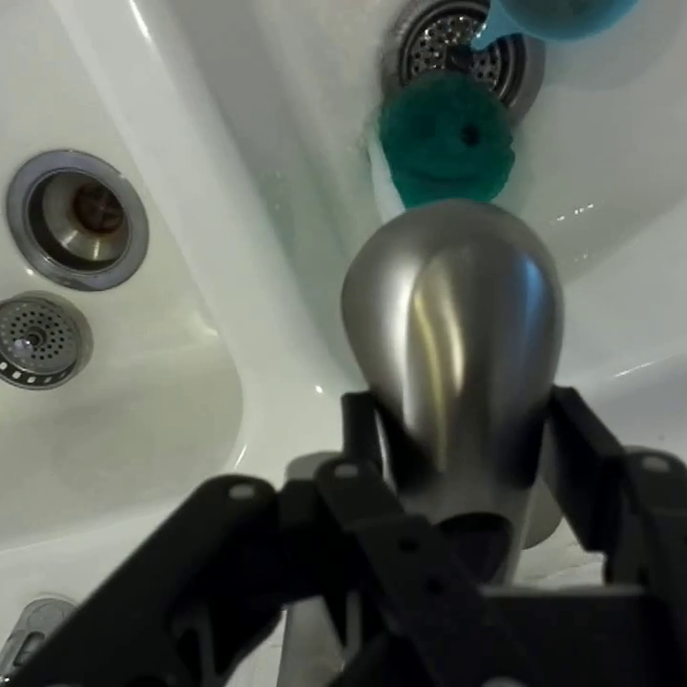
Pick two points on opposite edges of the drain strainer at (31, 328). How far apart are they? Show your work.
Physical size ≈ 7.8 cm
Edges: (31, 296), (31, 388)
Size in pixels = 388 − 296 = 92 px
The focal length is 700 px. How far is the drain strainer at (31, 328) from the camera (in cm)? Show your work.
Distance = focal length × physical size / size in pixels = 700 × 7.8 / 92 = 59.3 cm
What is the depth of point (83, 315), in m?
0.59
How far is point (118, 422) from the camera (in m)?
0.57
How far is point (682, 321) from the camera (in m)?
0.38
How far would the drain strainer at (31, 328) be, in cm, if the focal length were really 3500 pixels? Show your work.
Distance = focal length × physical size / size in pixels = 3500 × 7.8 / 92 = 296.7 cm
